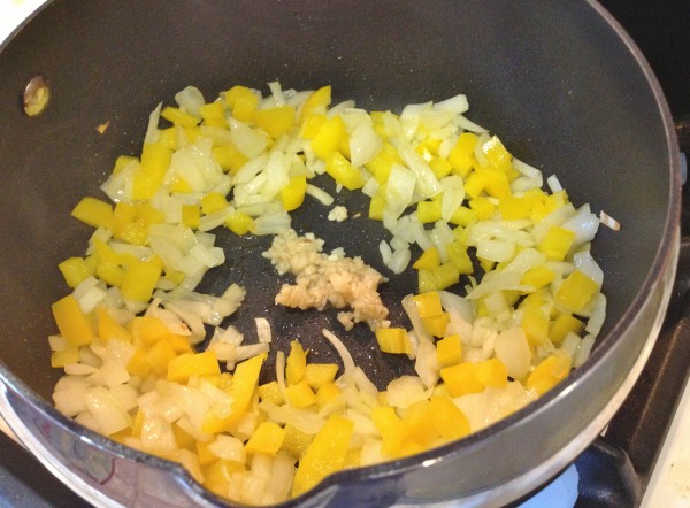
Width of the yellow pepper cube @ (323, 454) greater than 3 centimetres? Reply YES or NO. NO
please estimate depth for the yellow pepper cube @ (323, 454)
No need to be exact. around 33 centimetres
